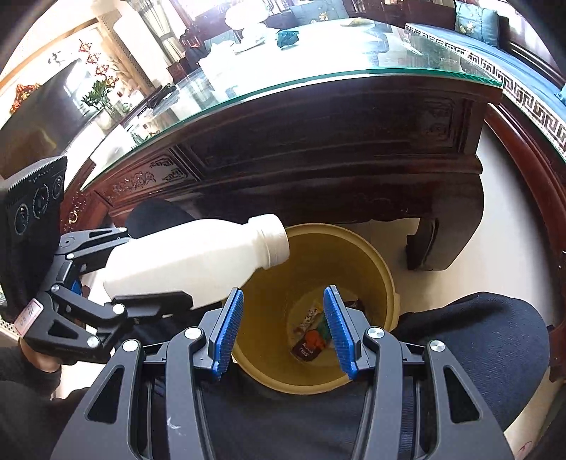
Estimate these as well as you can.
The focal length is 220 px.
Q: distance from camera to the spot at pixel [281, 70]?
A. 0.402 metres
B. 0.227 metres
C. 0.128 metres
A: B. 0.227 metres
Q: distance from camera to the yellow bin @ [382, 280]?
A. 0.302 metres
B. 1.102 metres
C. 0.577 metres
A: A. 0.302 metres
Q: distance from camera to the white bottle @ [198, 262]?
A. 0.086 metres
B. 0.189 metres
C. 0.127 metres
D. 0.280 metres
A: C. 0.127 metres
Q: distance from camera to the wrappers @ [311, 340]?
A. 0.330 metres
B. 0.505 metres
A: B. 0.505 metres
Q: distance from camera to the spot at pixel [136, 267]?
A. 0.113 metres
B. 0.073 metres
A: A. 0.113 metres
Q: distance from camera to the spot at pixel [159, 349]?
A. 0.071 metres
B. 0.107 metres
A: A. 0.071 metres
